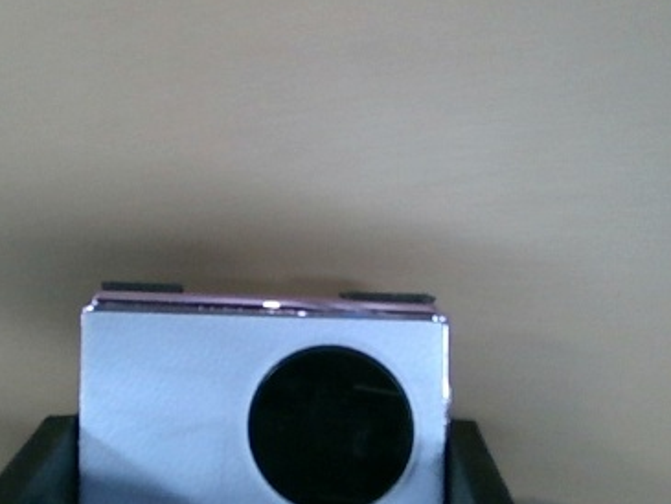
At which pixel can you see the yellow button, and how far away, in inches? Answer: There isn't a yellow button in this view.
